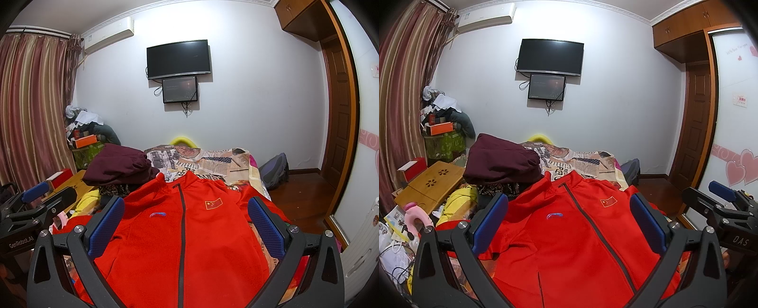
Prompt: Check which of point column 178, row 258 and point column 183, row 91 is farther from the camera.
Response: Point column 183, row 91 is farther.

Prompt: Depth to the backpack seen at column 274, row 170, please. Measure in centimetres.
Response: It's 135 centimeters away.

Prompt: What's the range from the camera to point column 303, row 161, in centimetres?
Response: Close to 153 centimeters.

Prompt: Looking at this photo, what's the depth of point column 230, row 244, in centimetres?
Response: About 27 centimeters.

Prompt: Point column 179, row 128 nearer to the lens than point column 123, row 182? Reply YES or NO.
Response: NO.

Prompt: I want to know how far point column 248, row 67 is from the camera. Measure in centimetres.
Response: It's roughly 129 centimeters from the lens.

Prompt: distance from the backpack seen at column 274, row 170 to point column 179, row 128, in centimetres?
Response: About 118 centimeters.

